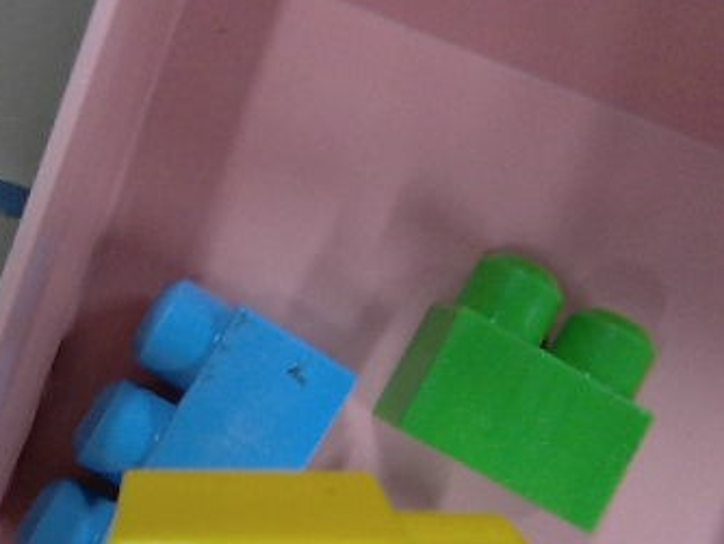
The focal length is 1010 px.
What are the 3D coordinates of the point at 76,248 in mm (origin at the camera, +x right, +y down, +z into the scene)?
(-74, -6, 256)

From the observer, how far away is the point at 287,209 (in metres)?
0.301

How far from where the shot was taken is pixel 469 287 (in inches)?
11.69

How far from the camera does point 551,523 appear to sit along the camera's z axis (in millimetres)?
320

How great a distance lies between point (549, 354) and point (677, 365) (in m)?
0.053

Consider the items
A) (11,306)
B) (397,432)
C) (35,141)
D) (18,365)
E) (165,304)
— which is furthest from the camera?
(397,432)

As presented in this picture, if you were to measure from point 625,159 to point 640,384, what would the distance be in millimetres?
71

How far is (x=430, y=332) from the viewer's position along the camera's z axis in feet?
0.966

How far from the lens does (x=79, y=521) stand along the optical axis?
263 mm

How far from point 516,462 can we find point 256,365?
0.076 m

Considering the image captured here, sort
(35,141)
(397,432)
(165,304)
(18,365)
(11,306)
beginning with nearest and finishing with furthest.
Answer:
(11,306)
(18,365)
(165,304)
(35,141)
(397,432)

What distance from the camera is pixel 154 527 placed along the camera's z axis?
0.120 metres

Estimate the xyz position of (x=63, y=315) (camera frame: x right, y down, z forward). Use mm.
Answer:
(-83, 12, 275)

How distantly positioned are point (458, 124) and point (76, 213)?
12.7 cm

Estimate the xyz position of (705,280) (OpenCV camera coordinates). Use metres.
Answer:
(0.106, 0.003, 0.328)

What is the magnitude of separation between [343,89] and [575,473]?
129mm

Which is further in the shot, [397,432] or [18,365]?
[397,432]

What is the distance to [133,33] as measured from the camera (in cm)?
22.8

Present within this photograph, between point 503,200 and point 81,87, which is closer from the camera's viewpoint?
point 81,87

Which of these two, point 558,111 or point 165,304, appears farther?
point 558,111

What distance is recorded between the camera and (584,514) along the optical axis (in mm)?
283

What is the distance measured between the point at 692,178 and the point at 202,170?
0.498 ft

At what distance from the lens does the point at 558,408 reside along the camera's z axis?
0.280m
